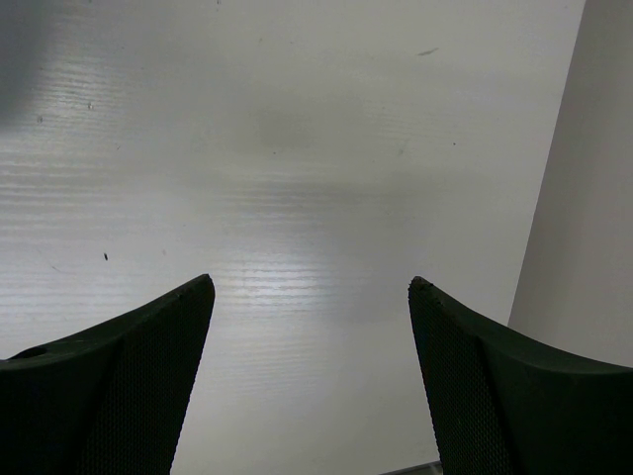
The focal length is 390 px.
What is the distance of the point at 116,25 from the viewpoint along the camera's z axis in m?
0.17

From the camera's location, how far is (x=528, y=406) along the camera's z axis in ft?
0.20

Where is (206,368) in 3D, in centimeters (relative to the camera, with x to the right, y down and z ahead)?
(-7.3, 8.2, 23.8)

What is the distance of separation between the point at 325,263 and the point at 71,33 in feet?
0.56

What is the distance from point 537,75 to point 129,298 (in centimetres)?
28.6

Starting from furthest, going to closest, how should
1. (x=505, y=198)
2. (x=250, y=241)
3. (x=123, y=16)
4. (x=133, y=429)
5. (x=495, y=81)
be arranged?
(x=505, y=198)
(x=495, y=81)
(x=250, y=241)
(x=123, y=16)
(x=133, y=429)

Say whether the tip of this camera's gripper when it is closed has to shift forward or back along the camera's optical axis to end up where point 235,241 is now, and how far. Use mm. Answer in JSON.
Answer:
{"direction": "forward", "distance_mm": 71}

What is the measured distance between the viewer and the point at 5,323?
0.636 feet

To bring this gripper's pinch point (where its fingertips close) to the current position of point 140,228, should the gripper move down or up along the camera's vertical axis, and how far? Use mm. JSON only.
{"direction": "up", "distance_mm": 23}

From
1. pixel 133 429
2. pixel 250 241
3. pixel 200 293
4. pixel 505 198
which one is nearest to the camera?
pixel 133 429

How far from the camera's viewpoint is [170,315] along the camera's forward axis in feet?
0.36

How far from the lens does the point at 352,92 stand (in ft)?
0.71

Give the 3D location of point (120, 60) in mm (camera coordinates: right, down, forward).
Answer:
(-95, -81, 178)

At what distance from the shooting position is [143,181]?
0.20 meters

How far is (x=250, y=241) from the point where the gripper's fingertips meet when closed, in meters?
0.08

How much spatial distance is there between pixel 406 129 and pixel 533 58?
100 mm

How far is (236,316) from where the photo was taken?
0.23 m

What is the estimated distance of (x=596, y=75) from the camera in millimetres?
266

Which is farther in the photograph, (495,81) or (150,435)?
(495,81)

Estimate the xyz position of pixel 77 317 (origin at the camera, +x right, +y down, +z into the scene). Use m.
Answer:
(-0.132, 0.044, 0.205)

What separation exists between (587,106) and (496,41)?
93mm

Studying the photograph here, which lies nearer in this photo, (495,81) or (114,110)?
(114,110)

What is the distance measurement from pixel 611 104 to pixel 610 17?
0.06 m

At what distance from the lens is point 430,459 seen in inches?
13.02

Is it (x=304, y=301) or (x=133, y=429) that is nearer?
(x=133, y=429)

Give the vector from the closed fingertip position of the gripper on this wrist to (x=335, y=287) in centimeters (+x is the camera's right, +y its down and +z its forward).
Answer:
(1.3, 1.5, 10.1)

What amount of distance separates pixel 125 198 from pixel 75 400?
0.15m
